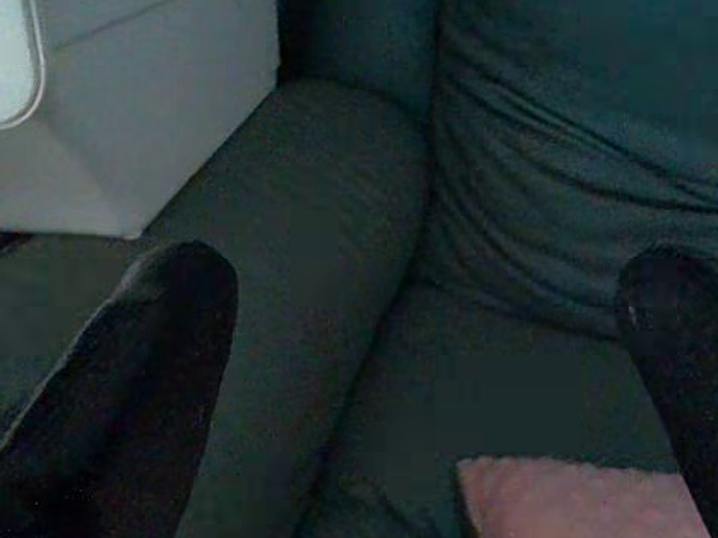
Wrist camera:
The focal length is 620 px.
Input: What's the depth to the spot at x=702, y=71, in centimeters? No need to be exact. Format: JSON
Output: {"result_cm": 50}
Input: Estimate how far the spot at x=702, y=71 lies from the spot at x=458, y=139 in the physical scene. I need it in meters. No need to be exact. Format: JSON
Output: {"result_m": 0.22}
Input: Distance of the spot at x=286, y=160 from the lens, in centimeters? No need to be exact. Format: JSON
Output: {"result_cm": 47}
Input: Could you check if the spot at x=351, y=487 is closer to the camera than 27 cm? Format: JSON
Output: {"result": false}
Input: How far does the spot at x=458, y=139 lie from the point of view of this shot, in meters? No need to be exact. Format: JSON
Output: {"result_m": 0.60}
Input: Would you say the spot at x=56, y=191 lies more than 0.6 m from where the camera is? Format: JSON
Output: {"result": false}
